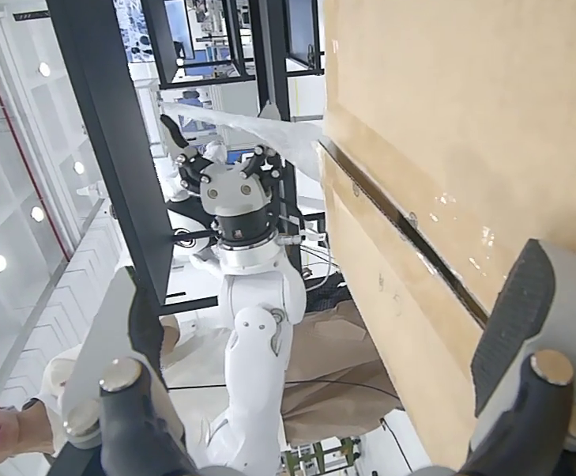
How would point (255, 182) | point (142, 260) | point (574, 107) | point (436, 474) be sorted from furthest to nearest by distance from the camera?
point (142, 260), point (255, 182), point (574, 107), point (436, 474)

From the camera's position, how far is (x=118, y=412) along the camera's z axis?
7.6cm

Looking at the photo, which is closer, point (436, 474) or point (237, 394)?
point (436, 474)

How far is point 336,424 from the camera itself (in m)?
0.851

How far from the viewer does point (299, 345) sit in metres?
0.841

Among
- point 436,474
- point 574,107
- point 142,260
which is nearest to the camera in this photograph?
point 436,474

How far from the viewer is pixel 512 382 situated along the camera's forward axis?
2.68 inches

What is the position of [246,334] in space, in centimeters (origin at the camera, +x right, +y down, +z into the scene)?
(-5.0, 11.8, 46.5)

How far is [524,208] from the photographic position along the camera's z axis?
110 mm

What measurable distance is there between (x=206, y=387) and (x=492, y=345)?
850 mm

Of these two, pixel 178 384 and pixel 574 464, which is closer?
pixel 574 464

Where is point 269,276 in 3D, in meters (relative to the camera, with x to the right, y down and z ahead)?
(-0.023, 0.051, 0.458)

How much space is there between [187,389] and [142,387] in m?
0.853

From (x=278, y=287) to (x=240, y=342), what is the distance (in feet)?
0.260

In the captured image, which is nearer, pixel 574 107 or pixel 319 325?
pixel 574 107

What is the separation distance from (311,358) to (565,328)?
0.814 meters

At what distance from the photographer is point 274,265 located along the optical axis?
0.452 meters

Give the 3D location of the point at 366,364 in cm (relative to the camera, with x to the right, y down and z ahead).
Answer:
(17.3, 29.7, 86.0)

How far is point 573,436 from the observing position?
6.6cm

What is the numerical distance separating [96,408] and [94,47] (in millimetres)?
776

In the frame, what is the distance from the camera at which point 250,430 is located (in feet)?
1.604

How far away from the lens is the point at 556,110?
95 mm
